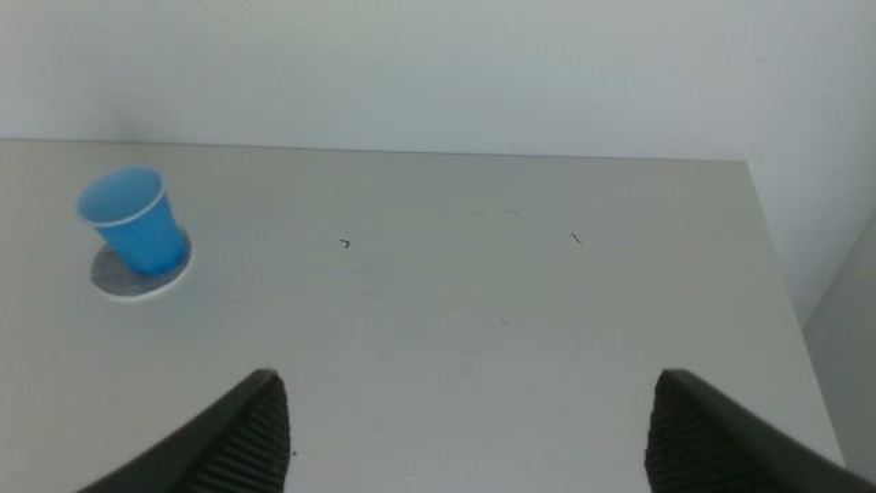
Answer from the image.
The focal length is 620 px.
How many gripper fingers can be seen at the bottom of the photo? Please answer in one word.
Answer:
Two
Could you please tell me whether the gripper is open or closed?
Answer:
The gripper is open.
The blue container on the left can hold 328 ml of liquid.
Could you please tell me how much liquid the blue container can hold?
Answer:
It holds 328 ml.
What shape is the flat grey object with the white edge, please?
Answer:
It is round, like a disc.
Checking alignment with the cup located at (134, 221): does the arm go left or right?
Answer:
Left.
